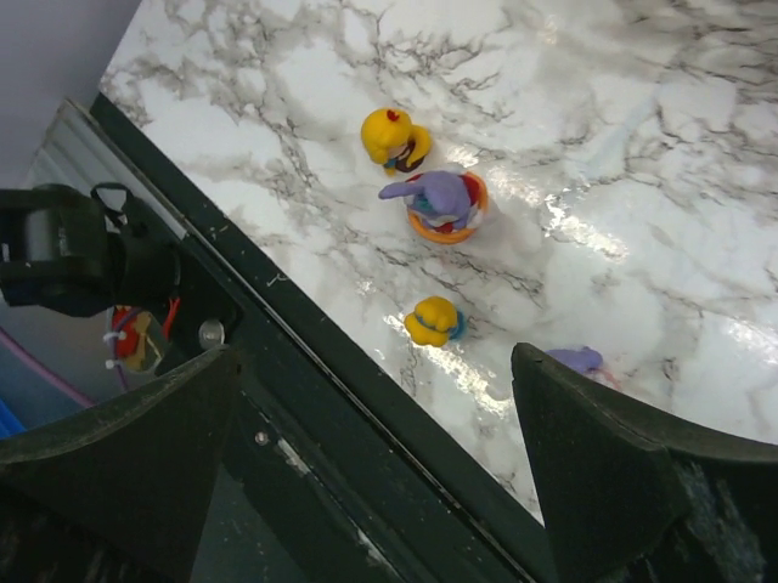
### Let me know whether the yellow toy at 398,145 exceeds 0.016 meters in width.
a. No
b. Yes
b. Yes

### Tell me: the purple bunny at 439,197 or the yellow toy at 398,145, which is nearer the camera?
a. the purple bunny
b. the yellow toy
a. the purple bunny

